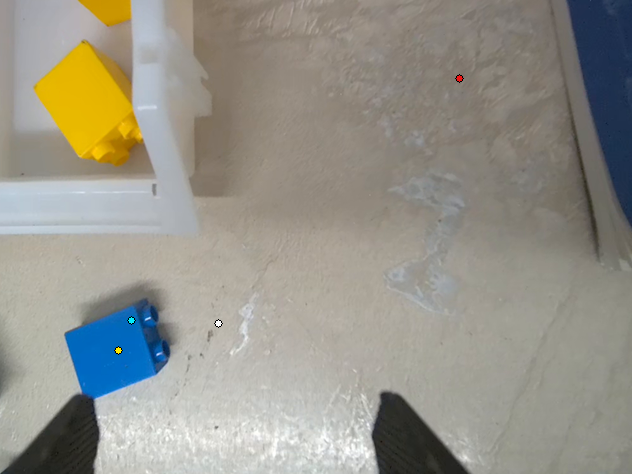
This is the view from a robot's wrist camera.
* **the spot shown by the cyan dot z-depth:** 19.2 cm
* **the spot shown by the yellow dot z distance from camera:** 19.3 cm
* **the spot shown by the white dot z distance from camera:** 20.8 cm
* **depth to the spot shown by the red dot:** 20.1 cm
